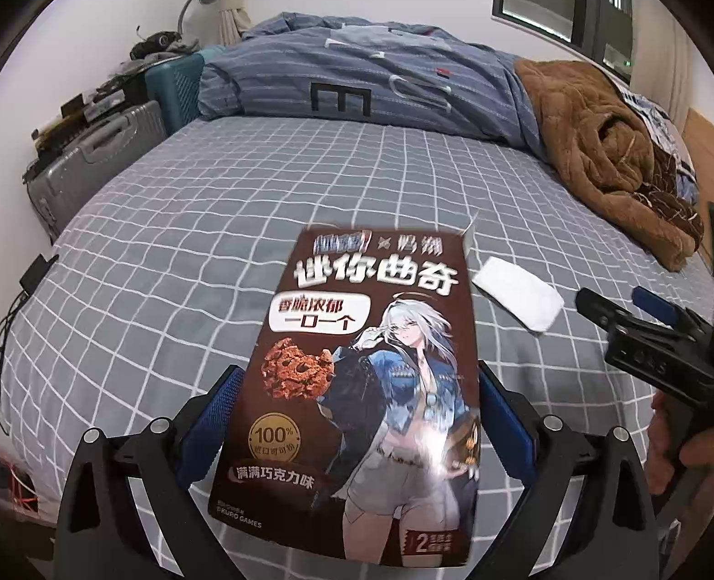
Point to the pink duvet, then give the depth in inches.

No pink duvet in view

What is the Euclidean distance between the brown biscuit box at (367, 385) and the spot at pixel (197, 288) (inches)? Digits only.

8.8

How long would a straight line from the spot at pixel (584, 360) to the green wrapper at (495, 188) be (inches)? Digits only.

Green wrapper not visible

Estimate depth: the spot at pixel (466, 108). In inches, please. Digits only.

21.4

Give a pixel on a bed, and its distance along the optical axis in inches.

(221, 249), 11.1 inches

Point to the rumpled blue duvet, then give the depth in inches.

(380, 85), 21.5 inches

